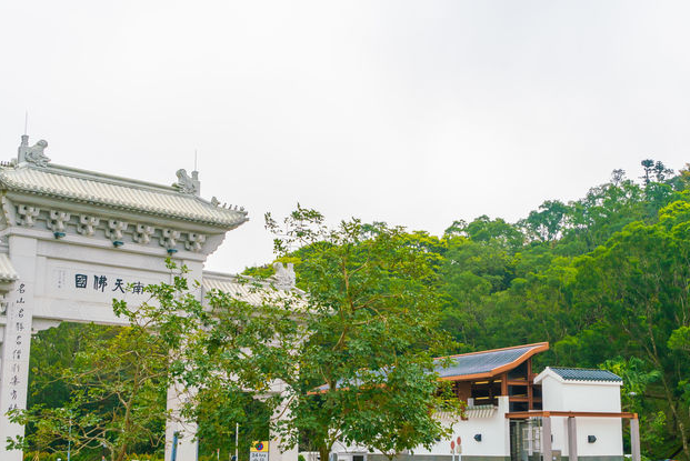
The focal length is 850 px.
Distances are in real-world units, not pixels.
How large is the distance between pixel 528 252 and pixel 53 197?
50.1 metres

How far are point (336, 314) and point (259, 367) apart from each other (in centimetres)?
173

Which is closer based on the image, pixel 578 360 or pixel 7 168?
pixel 7 168

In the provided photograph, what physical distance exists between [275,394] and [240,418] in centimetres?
83

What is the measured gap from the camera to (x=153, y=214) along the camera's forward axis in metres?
32.1

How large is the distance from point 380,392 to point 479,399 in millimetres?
26934

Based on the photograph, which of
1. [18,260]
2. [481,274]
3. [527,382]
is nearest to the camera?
[18,260]

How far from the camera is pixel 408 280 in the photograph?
54.7 ft

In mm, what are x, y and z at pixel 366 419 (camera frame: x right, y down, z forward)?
(385, 3384, 15032)

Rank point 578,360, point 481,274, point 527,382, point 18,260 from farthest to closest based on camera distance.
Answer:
point 481,274 → point 578,360 → point 527,382 → point 18,260

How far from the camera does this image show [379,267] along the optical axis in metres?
16.4

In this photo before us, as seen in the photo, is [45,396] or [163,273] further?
[45,396]

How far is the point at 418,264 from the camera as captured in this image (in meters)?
16.8

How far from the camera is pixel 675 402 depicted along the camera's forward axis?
5250 cm

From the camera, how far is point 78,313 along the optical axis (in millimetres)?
30755

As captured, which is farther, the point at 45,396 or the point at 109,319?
the point at 45,396

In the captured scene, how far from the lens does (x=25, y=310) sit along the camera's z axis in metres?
29.6

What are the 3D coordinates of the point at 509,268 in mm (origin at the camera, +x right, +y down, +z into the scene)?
(14226, 3290, 72301)

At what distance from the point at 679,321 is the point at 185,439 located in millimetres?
36180

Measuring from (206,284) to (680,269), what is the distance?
3465 cm

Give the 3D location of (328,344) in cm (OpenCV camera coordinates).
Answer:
(-31, 221, 1623)

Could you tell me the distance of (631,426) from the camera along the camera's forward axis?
40.8m

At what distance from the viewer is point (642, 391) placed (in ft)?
175
